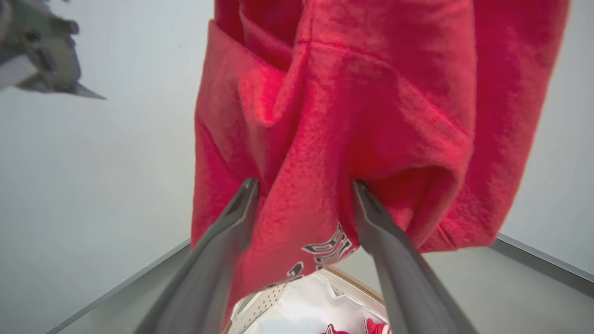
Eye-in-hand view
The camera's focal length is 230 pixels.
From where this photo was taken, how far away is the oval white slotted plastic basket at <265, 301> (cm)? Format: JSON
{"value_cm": 43.9}

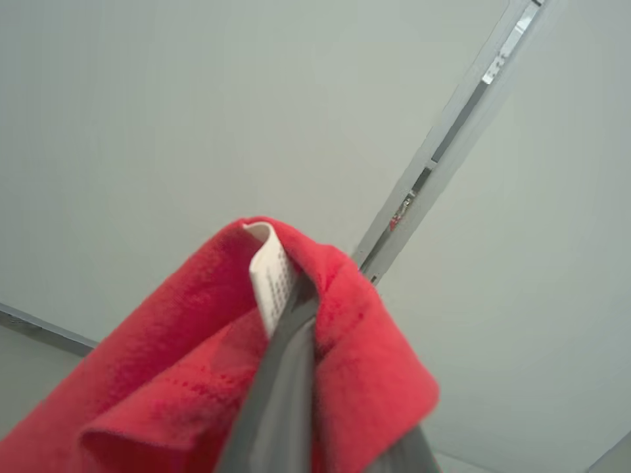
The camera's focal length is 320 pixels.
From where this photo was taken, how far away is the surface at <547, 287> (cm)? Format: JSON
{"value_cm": 70.7}

